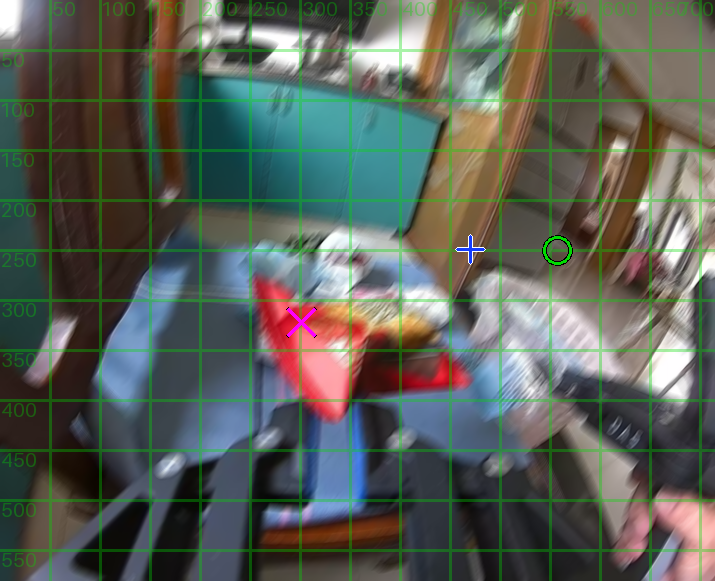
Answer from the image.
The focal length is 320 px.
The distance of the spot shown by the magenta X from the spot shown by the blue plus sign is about 125 cm.
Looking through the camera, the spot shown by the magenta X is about 12 cm away.
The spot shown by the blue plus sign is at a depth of 125 cm.
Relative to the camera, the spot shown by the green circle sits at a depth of 305 cm.
